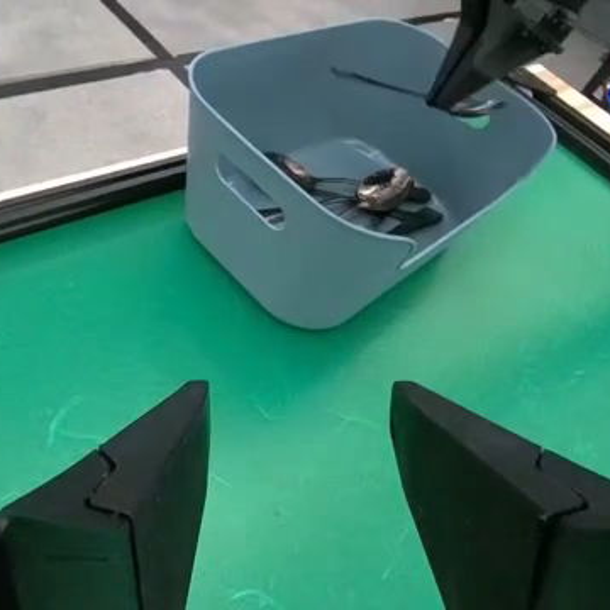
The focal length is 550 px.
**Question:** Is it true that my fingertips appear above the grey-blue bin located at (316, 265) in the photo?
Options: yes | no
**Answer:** no

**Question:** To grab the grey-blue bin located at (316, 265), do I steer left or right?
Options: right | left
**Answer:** right

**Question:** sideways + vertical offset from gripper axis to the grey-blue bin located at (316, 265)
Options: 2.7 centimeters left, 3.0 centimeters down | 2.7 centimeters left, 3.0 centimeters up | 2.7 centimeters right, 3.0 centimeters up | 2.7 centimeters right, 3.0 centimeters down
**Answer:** 2.7 centimeters right, 3.0 centimeters down

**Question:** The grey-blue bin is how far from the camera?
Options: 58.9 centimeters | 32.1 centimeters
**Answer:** 32.1 centimeters

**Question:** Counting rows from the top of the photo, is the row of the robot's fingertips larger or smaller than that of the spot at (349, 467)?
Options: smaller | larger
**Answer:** smaller

